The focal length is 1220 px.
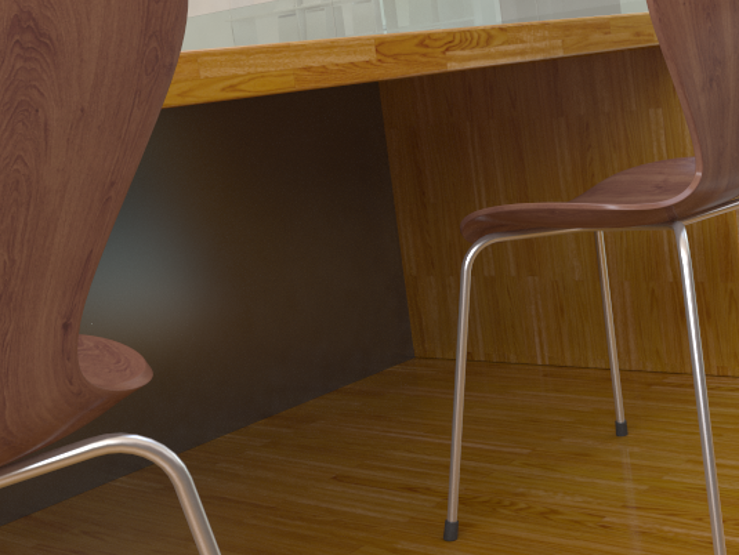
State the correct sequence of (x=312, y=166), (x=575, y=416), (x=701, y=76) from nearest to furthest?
(x=701, y=76), (x=575, y=416), (x=312, y=166)

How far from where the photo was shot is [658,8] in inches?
46.8

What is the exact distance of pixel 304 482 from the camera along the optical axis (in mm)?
1795

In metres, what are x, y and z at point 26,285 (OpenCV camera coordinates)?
(-0.19, 0.00, 0.69)

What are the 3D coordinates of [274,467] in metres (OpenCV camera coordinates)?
(-0.14, 0.29, 1.89)

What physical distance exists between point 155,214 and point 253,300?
25 cm

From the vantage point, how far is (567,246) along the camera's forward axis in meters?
2.16

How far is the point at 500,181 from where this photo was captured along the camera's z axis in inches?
87.9

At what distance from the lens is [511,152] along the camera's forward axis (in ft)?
7.23

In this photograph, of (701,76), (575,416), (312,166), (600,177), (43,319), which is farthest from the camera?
(312,166)

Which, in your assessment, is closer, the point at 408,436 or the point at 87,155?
the point at 87,155

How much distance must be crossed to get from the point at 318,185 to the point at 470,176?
0.28 m

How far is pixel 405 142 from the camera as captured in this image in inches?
93.1

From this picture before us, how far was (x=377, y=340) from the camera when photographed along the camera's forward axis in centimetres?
239

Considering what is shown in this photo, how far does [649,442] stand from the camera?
5.71 feet

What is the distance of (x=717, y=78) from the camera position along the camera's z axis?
50.5 inches

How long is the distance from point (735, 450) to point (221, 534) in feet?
2.28

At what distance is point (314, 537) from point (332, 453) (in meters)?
0.35

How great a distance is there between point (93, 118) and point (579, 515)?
0.98 metres

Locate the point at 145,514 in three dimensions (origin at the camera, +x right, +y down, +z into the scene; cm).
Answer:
(-31, 33, 176)

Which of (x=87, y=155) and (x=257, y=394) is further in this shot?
(x=257, y=394)

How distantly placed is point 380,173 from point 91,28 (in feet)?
5.59

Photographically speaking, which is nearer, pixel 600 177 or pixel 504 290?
pixel 600 177
